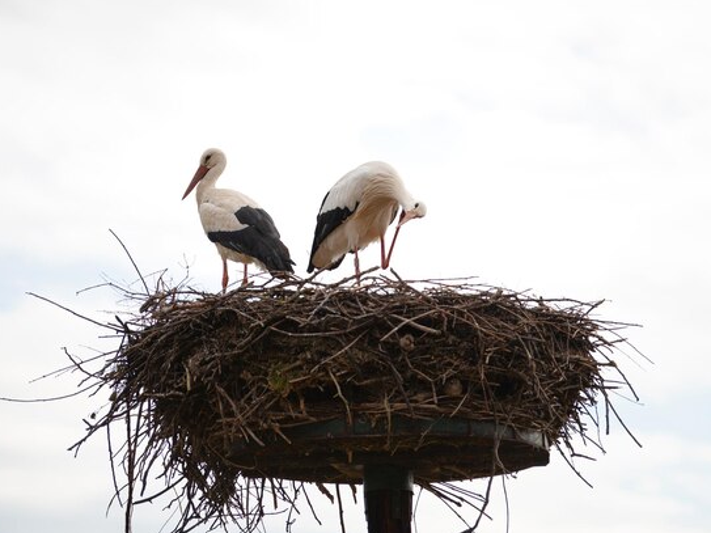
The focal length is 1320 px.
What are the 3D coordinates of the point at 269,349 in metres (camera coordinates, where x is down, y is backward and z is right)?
(0.39, -6.30, -0.41)

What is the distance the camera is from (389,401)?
19.9 feet

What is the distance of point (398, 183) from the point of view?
945 cm

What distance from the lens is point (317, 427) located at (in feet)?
20.3

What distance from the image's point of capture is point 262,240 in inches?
396

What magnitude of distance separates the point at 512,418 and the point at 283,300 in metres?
1.24

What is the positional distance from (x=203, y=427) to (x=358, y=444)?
792mm

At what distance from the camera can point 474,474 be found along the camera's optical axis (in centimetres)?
720

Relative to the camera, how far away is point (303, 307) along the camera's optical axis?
6345mm

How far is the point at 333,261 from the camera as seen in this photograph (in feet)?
33.3

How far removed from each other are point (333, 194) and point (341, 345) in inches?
150

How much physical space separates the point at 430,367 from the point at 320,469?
127 centimetres

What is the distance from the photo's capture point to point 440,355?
20.2 feet

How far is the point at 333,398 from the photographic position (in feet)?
20.4

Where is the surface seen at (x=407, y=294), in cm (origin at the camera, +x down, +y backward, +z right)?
(13, -636, 25)

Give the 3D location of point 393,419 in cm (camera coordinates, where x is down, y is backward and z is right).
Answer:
(71, -609, 17)

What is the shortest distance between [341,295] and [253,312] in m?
0.43

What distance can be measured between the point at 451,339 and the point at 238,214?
4448 millimetres
